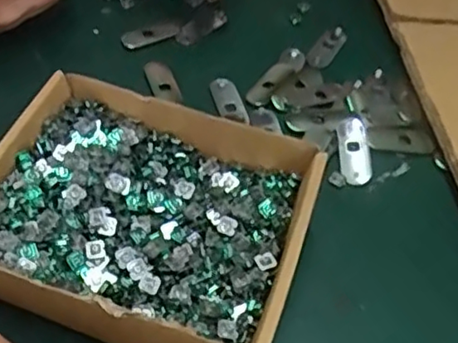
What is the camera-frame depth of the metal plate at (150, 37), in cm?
47.0
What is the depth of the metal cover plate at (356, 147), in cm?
39.9
